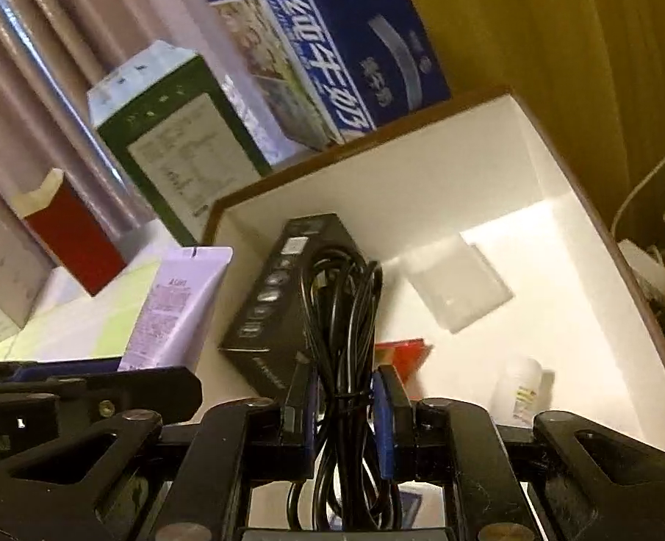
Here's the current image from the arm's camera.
Find the distance between the white box at <559, 172> and the spot at pixel <191, 12>.

123.6cm

So is the white box at <559, 172> further from the camera than 12cm, would you say? (yes/no)

yes

Depth to the spot at pixel <662, 115>, please.

67.9cm

what is distance of the spot at pixel <81, 346> to the camera

60.3cm

